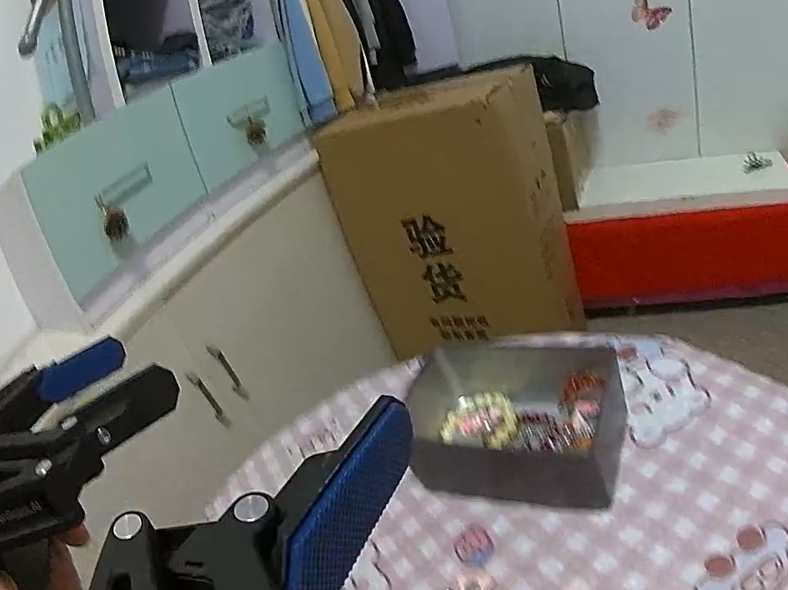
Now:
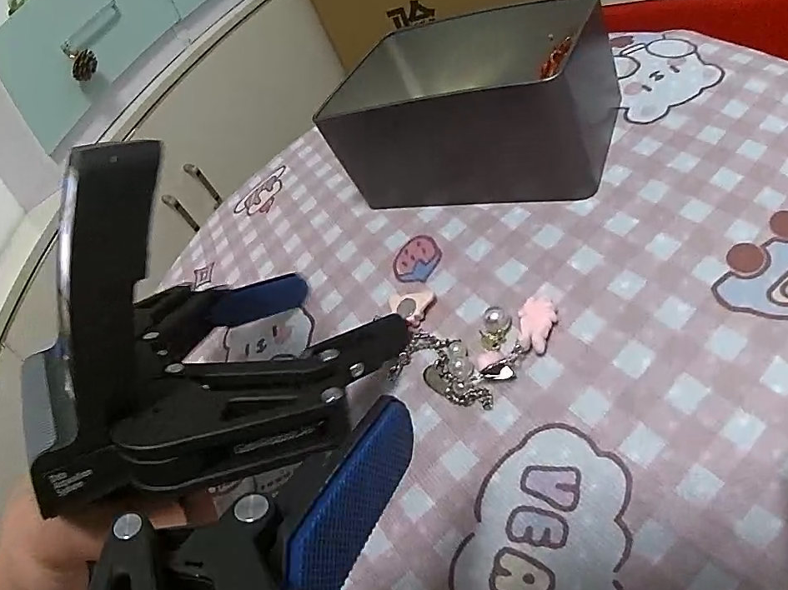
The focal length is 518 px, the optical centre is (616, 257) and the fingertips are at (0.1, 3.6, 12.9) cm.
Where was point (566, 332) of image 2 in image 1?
out of view
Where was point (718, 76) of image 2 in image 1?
[705, 400]
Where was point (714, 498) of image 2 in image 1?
out of view
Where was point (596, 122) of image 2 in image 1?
[609, 443]
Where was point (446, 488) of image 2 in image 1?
out of view
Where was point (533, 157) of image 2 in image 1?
[561, 475]
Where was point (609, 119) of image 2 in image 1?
[619, 440]
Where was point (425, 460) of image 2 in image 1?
out of view
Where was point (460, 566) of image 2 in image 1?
out of view
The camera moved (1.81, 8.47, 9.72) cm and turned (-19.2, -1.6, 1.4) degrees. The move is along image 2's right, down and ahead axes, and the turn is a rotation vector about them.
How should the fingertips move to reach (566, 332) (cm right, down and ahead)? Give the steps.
In image 1: out of view, so can't triangulate
Depth: about 20.3 cm
Right of the camera = (x - centre x) * depth / focal length = (566 - 616) * 20.3 / 518 = -2.0 cm
Down from the camera = (y - centre y) * depth / focal length = (332 - 257) * 20.3 / 518 = 2.9 cm
Offset = (right, down, depth) - fingertips = (-2.0, 2.9, 20.3) - (0.1, 3.6, 12.9) = (-2.1, -0.7, 7.4) cm
Between the fingers? no
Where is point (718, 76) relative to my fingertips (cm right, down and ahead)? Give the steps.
In image 1: (705, 400)
Lens distortion: too large to triangulate
Depth: about 28.9 cm
Right of the camera: about 6.0 cm
Down from the camera: about -10.8 cm
Offset = (right, down, depth) - fingertips = (6.0, -10.8, 28.9) - (0.1, 3.6, 12.9) = (5.9, -14.4, 16.0) cm
Between the fingers? no
